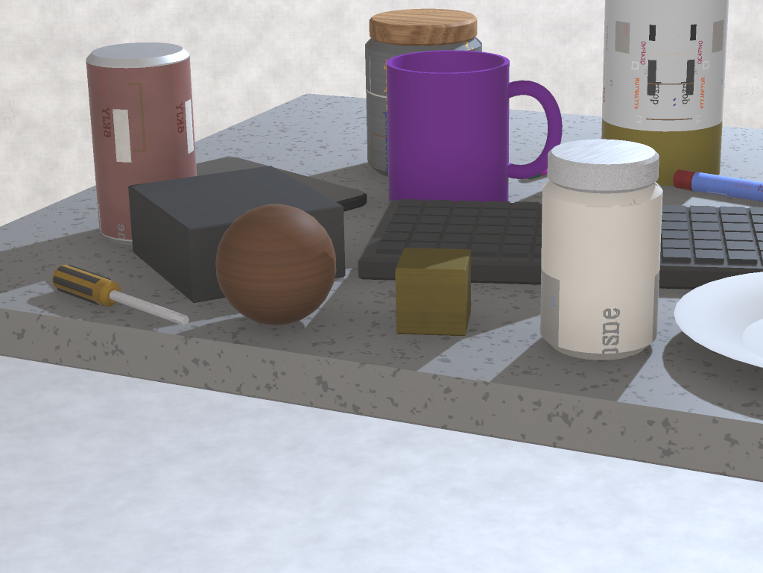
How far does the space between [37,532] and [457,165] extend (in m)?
1.389

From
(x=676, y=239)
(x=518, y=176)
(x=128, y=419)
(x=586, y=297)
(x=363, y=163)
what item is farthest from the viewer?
(x=128, y=419)

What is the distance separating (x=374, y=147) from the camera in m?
1.174

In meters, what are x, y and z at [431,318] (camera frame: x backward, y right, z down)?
(-0.856, 0.027, 0.018)

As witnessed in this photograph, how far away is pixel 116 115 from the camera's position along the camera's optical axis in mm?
995

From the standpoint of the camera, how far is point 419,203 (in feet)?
3.431

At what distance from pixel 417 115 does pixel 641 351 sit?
0.291 m

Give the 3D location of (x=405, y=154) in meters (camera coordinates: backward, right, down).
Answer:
(-1.069, 0.016, -0.089)

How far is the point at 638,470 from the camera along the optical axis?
7.924ft

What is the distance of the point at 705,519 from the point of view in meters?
2.259

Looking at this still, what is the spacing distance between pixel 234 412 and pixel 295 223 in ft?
6.011

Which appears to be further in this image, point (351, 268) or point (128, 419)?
point (128, 419)

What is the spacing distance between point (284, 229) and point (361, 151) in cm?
41.5

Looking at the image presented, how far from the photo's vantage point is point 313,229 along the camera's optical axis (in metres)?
0.857

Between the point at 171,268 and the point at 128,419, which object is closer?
the point at 171,268

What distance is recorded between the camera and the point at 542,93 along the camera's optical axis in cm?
106.8

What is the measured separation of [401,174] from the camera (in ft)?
3.533
